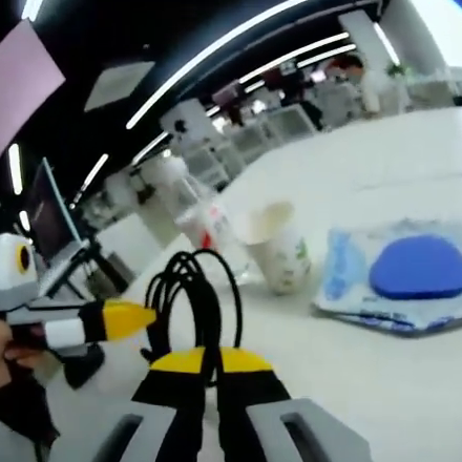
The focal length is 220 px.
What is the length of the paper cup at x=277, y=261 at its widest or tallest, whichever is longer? 0.096 m.
